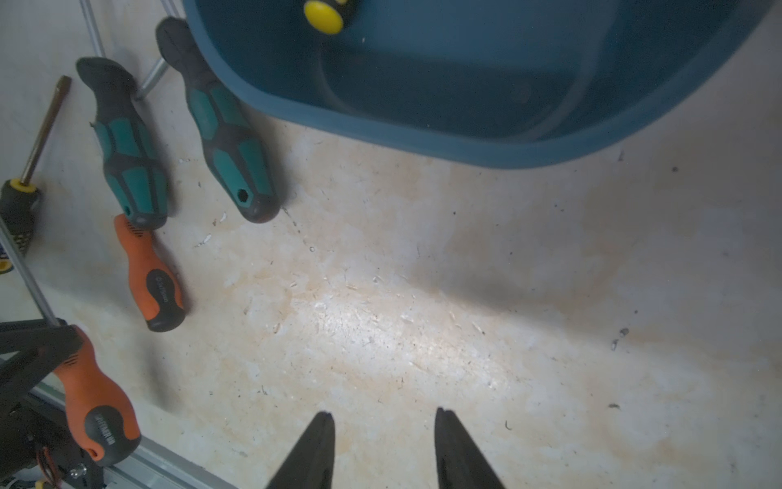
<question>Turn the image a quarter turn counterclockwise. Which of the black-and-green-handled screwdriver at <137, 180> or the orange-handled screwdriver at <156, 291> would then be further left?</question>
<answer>the black-and-green-handled screwdriver</answer>
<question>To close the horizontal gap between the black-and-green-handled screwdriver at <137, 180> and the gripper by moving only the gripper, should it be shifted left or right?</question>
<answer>left</answer>
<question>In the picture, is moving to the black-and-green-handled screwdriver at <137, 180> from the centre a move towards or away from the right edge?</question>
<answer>away from</answer>
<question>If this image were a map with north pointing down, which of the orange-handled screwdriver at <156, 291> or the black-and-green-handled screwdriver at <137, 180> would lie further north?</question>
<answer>the orange-handled screwdriver</answer>
